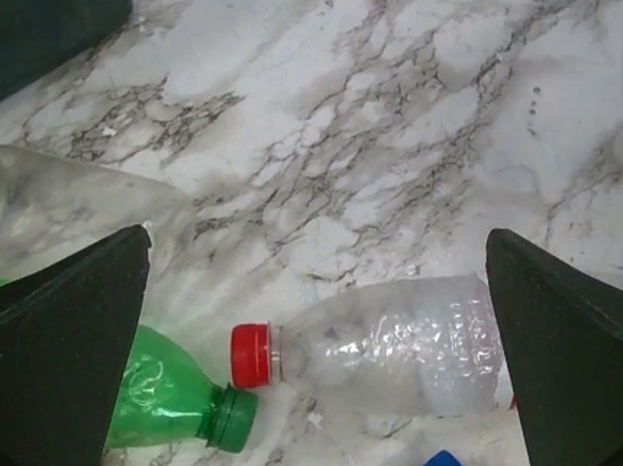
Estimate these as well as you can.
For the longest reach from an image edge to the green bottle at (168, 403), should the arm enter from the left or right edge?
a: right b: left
a: right
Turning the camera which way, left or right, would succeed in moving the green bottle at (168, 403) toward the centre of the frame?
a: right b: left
b: left
